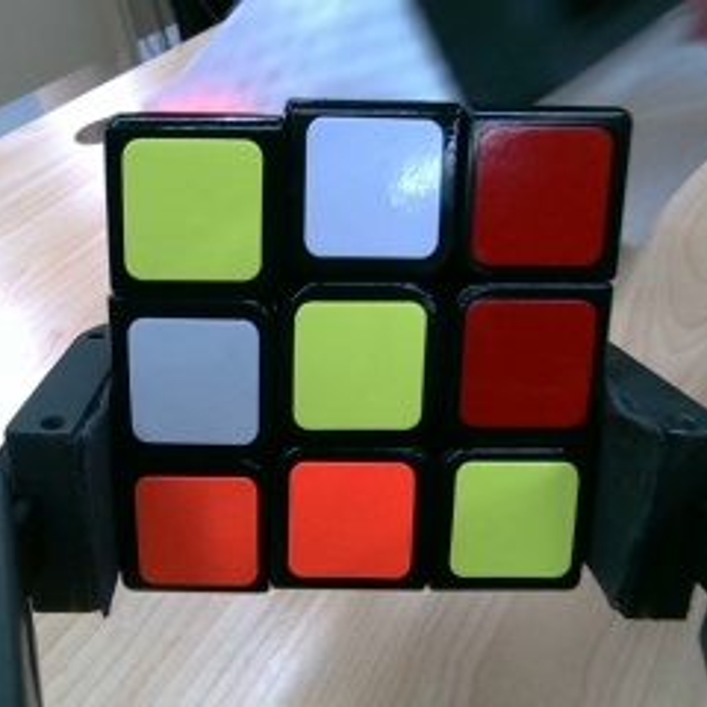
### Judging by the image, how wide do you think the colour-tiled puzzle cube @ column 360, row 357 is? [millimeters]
62 mm

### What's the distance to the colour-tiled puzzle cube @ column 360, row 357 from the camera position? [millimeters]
80 mm

